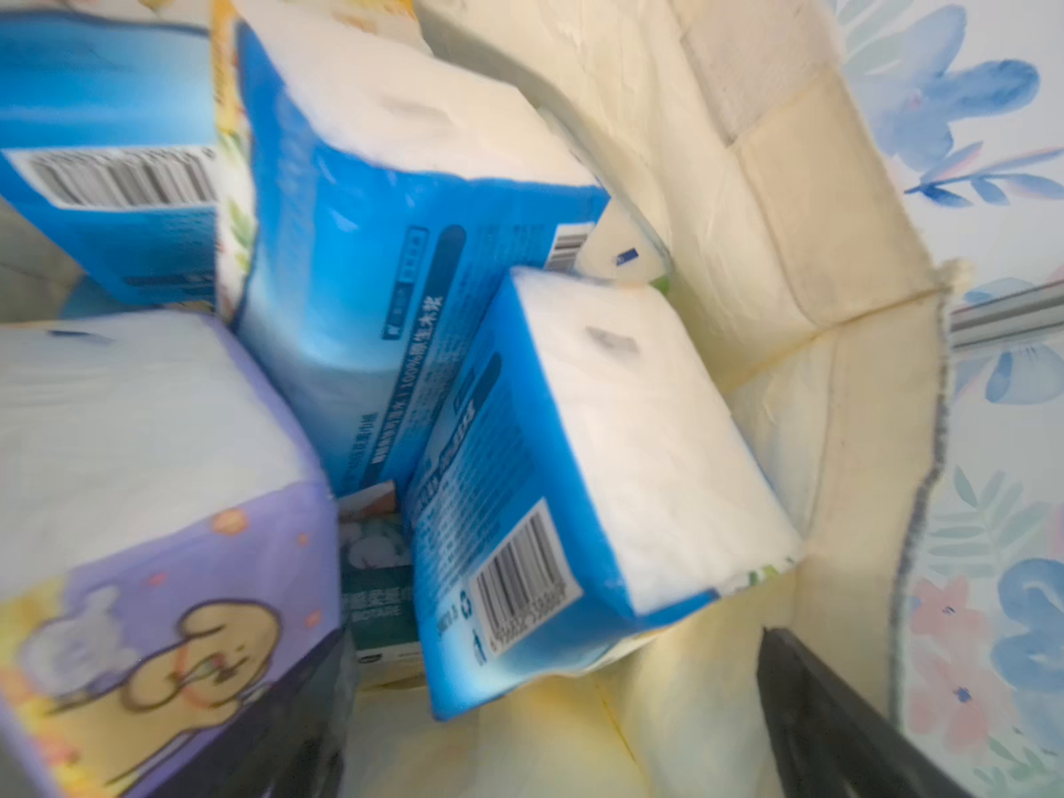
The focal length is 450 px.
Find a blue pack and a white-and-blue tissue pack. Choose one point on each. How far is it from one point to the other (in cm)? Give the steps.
Blue pack: at (84, 92), depth: about 12.4 cm
White-and-blue tissue pack: at (593, 511), depth: about 10.5 cm
Gap in the image plane: about 17.4 cm
Depth gap = 12.4 - 10.5 = 1.9 cm
Total distance = sqrt(gap in the image plane^2 + depth gap^2) = sqrt(17.4^2 + 1.9^2) = 17.5 cm
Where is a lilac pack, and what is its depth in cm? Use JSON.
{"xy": [150, 552], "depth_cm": 8.0}
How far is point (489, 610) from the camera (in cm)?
13.7
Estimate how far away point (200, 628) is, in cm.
8.6
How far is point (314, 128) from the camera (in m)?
0.096
